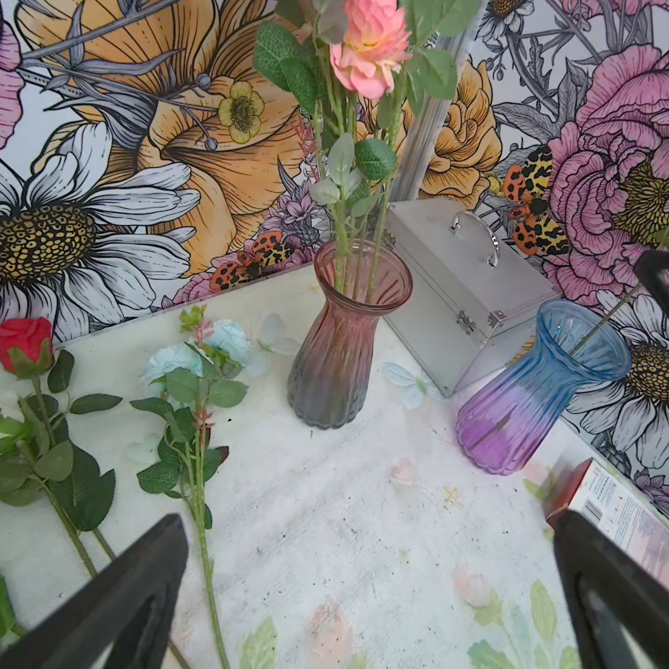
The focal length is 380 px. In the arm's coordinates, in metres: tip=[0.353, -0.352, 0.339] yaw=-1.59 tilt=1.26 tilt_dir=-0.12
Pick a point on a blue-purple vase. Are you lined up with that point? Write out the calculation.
Blue-purple vase: at (541, 393)
Where the gripper would land, going straight down: (269, 664)
Error right in the picture ≈ 0.244 m
Error up in the picture ≈ 0.208 m
Picture right, in the arm's axes = (cos(yaw), sin(yaw)) = (cos(-1.59), sin(-1.59)) = (-0.019, -1.000)
Picture up, in the arm's axes = (-sin(yaw), cos(yaw)) = (1.000, -0.019)
Move = error right × picture right + error up × picture up = 0.244 × (-0.019, -1.000) + 0.208 × (1.000, -0.019) = (0.203, -0.248) m
Target = tip + move = (0.353, -0.352) + (0.203, -0.248) = (0.556, -0.600) m
Distance to move = √(0.203² + (-0.248)²) = 0.320 m
Lined up (within 0.02 m)? 0.320 ≥ 0.02, so no
